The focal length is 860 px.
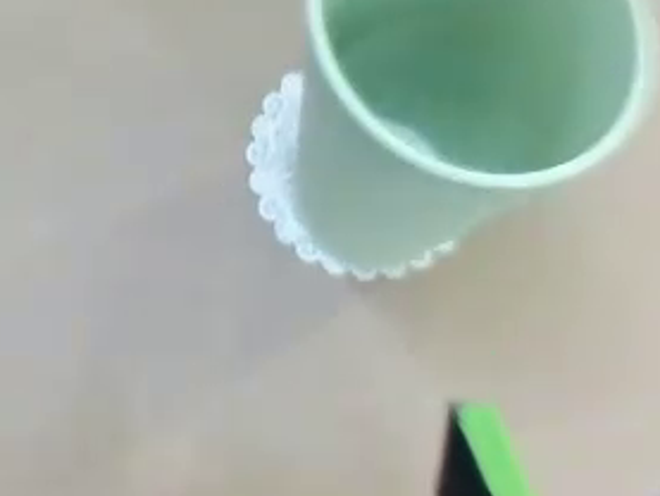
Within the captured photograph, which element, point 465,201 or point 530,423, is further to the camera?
point 530,423

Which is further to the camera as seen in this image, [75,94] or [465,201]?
[75,94]

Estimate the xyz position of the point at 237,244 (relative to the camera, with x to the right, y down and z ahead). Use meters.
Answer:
(-0.037, -0.001, 0.341)

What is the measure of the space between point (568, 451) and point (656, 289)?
80 millimetres

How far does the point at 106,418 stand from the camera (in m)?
0.321

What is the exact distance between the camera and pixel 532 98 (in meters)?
0.267

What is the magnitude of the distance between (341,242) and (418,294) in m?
0.055

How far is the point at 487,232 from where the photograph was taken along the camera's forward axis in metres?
0.355

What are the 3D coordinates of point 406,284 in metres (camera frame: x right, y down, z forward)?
(0.031, 0.015, 0.346)

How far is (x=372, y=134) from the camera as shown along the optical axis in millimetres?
188

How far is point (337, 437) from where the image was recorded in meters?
0.331

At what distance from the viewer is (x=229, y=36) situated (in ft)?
1.176

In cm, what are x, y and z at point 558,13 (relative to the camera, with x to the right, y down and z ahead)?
(6.6, -6.4, 23.3)

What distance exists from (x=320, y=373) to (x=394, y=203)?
0.126 metres

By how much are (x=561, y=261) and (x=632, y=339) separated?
0.046 meters

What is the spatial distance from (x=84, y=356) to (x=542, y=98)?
194 mm

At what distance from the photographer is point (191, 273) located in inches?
13.25

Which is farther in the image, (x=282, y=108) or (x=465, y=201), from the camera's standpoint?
(x=282, y=108)

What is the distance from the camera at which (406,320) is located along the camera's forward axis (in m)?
0.343

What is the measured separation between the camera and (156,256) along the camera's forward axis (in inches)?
13.24

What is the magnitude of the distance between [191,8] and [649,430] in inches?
10.49
